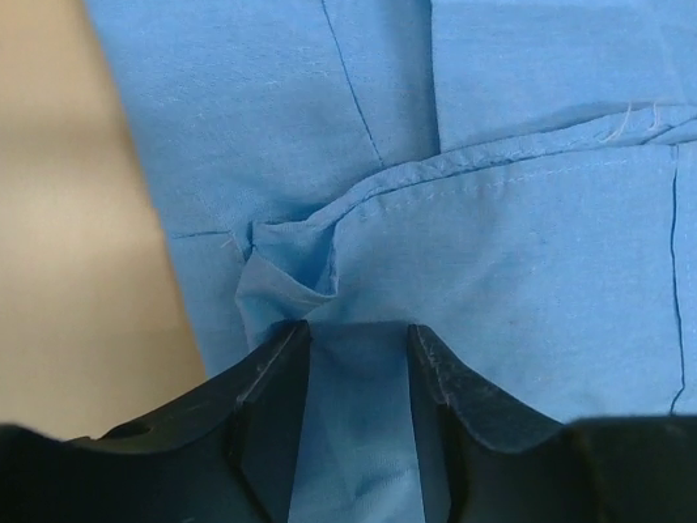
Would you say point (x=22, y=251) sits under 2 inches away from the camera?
no

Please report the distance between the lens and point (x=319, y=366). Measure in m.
0.140 meters

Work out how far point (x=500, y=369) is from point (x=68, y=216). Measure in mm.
124 millimeters

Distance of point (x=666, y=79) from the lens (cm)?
15.4 centimeters

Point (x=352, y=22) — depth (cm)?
12.7 centimeters

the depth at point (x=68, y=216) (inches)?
5.2 inches

